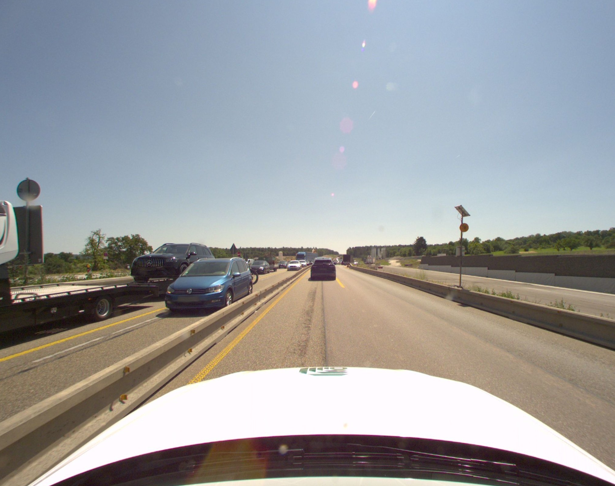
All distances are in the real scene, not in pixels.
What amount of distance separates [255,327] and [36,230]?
15.7 ft

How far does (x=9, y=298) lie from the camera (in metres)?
5.55

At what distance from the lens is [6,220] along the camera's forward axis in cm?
566

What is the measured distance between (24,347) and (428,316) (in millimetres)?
8625

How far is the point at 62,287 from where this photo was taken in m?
8.90

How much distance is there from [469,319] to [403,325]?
6.25 ft

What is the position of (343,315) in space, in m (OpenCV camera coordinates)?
(0.99, 1.91, 7.79)

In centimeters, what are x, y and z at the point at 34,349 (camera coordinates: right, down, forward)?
(-489, 190, 544)

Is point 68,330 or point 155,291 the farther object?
point 155,291

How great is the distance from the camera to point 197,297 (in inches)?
349

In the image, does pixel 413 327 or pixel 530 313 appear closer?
pixel 413 327

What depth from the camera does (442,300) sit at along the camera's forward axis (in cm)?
1075

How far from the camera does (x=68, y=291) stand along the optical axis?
7.58 meters

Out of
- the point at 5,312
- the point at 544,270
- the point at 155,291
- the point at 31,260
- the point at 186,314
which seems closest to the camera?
the point at 5,312

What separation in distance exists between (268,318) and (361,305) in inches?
129

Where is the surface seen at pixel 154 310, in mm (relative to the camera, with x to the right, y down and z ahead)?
(-4776, 2095, 9419)

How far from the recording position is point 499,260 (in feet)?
204

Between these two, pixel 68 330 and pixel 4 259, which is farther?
pixel 68 330

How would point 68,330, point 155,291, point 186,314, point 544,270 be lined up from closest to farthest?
point 68,330, point 186,314, point 155,291, point 544,270

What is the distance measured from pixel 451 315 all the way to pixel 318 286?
886 centimetres

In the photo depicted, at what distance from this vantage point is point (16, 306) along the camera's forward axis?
576 centimetres

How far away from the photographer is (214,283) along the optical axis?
9121 mm

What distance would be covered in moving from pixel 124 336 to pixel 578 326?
30.4ft
